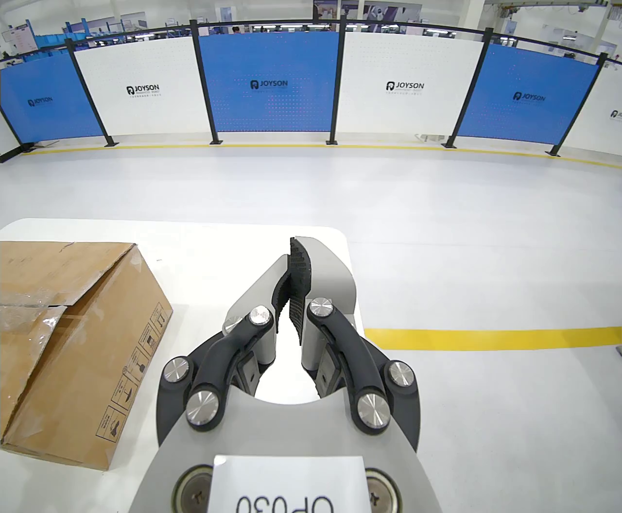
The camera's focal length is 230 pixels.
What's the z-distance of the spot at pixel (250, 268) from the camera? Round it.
51 centimeters.
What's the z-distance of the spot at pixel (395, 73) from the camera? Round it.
228 centimeters.
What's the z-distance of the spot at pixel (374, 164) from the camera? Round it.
236 centimeters.
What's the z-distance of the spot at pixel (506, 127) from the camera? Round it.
257 centimeters.
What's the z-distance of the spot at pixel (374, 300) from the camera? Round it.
116 centimeters.
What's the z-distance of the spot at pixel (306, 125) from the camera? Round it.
270 centimeters.
